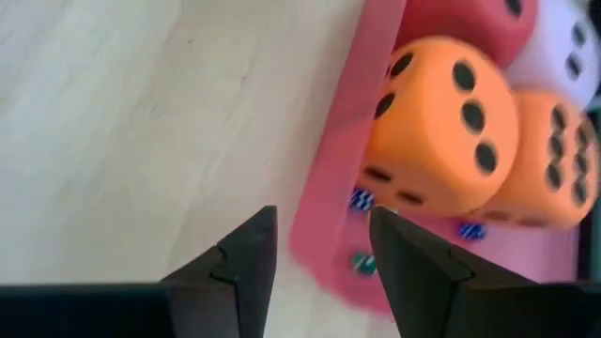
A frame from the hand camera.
Operator: Point the gripper at the orange die located at column 443, row 145: going by the camera picture, up or down?
Robot: Move up in the image.
Operator: how far in front of the tool tip is the orange die located at column 443, row 145, along the approach
[centimetres] A rough figure will do.
Robot: Roughly 5 centimeters ahead of the tips.
Operator: For the orange die located at column 443, row 145, what's the left/right correction for the gripper in centimetres? A rough figure will do.
Robot: Maybe 6 centimeters to the right.
